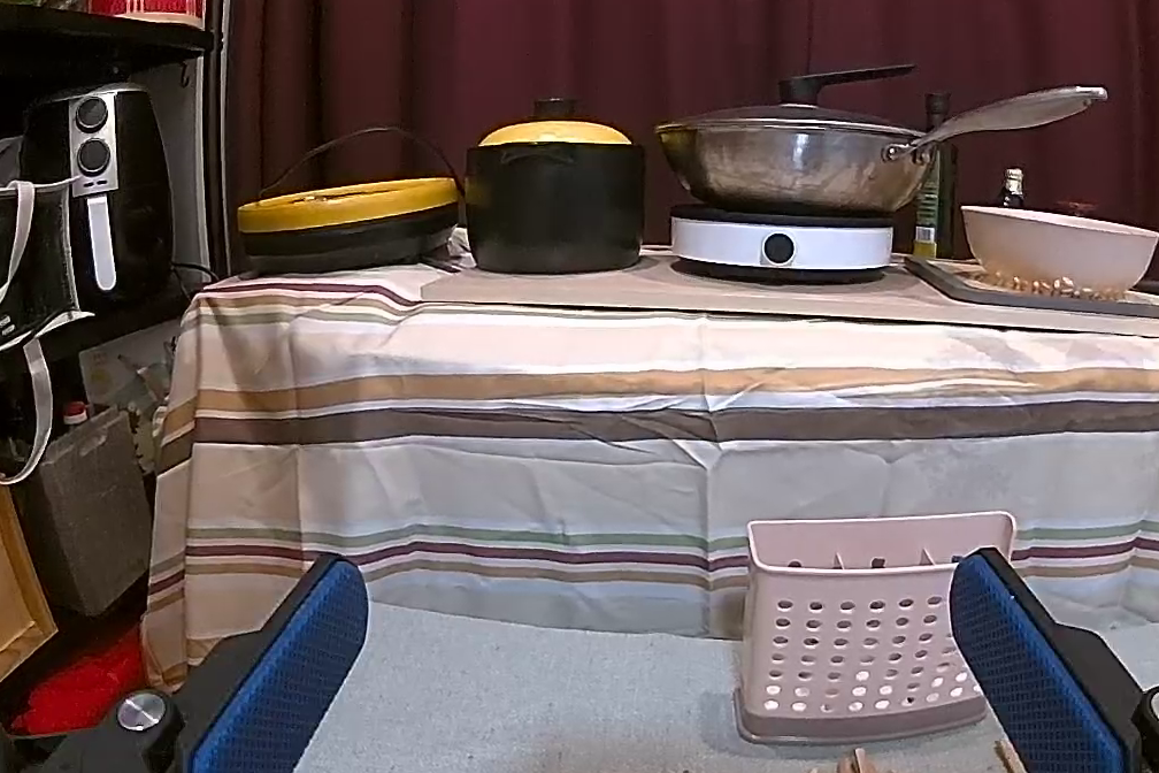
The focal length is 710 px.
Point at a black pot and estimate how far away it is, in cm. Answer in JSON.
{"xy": [553, 186], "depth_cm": 75.5}
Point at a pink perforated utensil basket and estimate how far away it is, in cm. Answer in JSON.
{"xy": [846, 633], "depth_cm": 40.7}
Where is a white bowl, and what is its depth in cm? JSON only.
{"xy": [1045, 249], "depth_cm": 62.5}
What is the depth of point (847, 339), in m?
0.63
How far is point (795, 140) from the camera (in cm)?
65.1
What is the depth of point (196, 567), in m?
0.66
